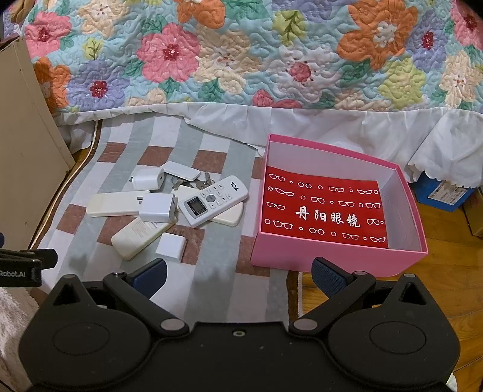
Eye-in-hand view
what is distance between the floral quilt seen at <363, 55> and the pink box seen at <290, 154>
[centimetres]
Somewhere around 23.7 cm.

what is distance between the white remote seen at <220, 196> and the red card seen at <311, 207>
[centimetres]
Somewhere around 16.5 cm.

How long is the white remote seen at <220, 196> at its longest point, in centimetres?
12.1 cm.

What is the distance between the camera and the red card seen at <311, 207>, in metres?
Its depth is about 0.395 m.

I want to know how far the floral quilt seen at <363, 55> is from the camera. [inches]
Close to 10.6 in.

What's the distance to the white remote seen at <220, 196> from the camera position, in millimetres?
Roughly 393 mm.

